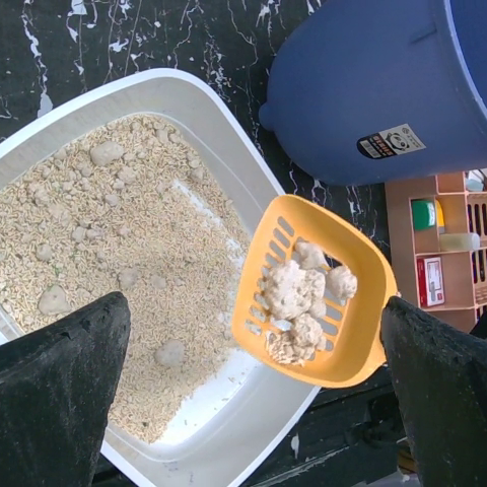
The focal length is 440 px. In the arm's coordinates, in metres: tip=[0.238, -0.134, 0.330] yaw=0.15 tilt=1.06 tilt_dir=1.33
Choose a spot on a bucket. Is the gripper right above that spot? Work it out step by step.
Bucket: at (425, 86)
Where the gripper would land: (74, 283)
Gap right in the picture ~ 0.200 m
Gap up in the picture ~ 0.150 m
Picture right, in the arm's axes = (cos(yaw), sin(yaw)) = (cos(0.15), sin(0.15)) = (0.989, 0.149)
Picture up, in the arm's axes = (-sin(yaw), cos(yaw)) = (-0.149, 0.989)
Move = gap right * picture right + gap up * picture up = 0.200 * (0.989, 0.149) + 0.150 * (-0.149, 0.989) = (0.175, 0.178) m
Goal = tip + move = (0.238, -0.134) + (0.175, 0.178) = (0.413, 0.044) m
Length of the move = sqrt(0.175**2 + 0.178**2) = 0.250 m
Lined up (within 0.02 m)? 0.250 >= 0.02, so no
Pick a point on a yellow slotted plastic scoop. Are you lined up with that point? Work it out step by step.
Yellow slotted plastic scoop: at (294, 222)
Where the gripper would land: (74, 283)
Gap right in the picture ~ 0.088 m
Gap up in the picture ~ 0.040 m
Picture right, in the arm's axes = (cos(yaw), sin(yaw)) = (cos(0.15), sin(0.15)) = (0.989, 0.149)
Picture up, in the arm's axes = (-sin(yaw), cos(yaw)) = (-0.149, 0.989)
Move = gap right * picture right + gap up * picture up = 0.088 * (0.989, 0.149) + 0.040 * (-0.149, 0.989) = (0.081, 0.053) m
Goal = tip + move = (0.238, -0.134) + (0.081, 0.053) = (0.319, -0.081) m
Length of the move = sqrt(0.081**2 + 0.053**2) = 0.097 m
Lined up (within 0.02 m)? 0.097 >= 0.02, so no
